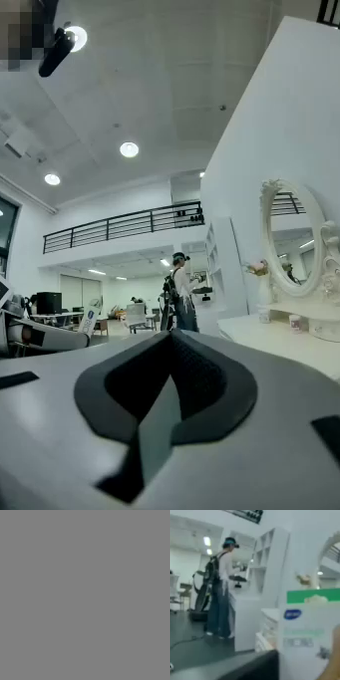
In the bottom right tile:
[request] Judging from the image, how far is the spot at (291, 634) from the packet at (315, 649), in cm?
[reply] approx 2.3 cm
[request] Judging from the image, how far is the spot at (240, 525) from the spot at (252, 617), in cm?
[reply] approx 282.4 cm
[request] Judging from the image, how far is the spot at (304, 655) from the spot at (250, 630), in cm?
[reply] approx 171.9 cm
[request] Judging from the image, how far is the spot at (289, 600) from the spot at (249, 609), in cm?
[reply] approx 159.6 cm
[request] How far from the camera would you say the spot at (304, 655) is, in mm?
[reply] About 77 mm from the camera.
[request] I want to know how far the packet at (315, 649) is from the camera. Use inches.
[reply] I'd estimate 2.9 in.
